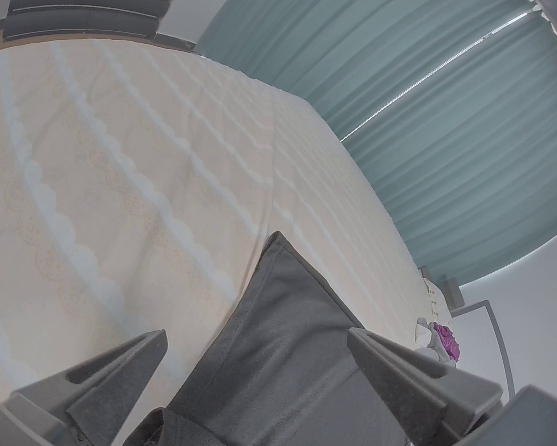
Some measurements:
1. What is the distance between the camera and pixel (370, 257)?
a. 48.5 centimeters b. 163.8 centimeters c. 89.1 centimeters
a
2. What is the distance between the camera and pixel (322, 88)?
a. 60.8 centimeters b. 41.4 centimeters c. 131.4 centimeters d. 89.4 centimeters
c
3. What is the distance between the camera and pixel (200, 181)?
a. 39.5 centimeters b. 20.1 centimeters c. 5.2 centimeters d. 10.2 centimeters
b
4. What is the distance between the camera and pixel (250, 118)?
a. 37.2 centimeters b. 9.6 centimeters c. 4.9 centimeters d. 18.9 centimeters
a
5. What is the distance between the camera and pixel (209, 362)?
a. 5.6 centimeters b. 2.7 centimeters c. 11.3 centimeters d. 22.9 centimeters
c
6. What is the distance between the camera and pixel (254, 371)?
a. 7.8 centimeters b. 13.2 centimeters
b
